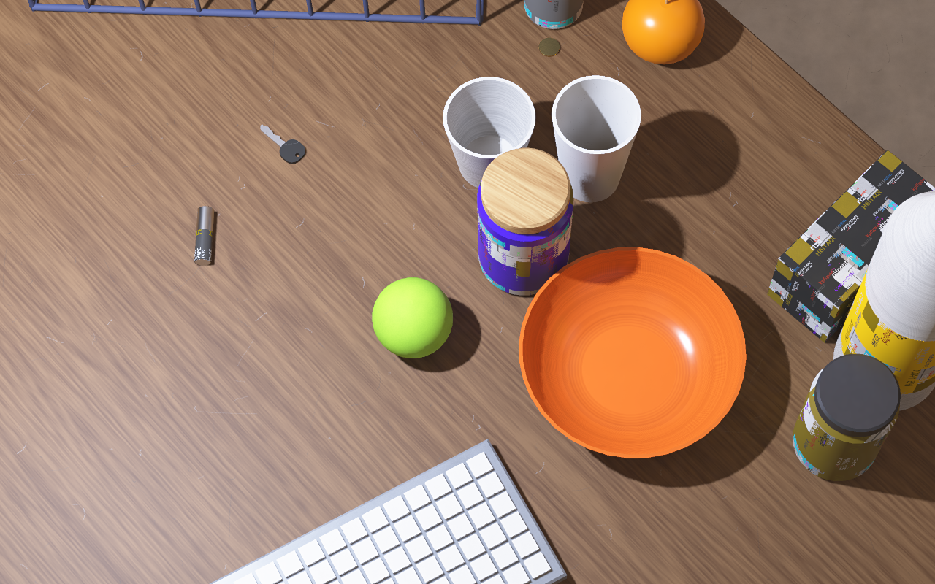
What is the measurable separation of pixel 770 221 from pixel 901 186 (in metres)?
0.124

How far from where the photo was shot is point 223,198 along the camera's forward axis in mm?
1724

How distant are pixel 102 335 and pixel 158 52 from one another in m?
0.275

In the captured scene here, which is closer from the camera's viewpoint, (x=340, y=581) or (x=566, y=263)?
(x=340, y=581)

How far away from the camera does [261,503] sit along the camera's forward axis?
1.614m

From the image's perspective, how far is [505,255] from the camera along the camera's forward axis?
1.610 metres

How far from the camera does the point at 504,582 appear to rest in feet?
5.156

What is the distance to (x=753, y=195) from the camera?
1.718 m

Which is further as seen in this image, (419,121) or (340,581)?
(419,121)

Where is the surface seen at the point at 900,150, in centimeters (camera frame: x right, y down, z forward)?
(58.4, -19.1, 268.8)

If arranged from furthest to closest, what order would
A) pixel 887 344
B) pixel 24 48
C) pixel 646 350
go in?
pixel 24 48, pixel 646 350, pixel 887 344

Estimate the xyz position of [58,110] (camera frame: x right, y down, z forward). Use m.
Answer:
(-0.362, -0.160, 1.760)

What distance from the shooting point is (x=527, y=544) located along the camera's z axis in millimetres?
1580

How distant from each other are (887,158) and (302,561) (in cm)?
58.1

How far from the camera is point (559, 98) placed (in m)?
1.631

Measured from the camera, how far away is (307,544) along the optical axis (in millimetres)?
1583

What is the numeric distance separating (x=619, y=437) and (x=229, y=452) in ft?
1.045
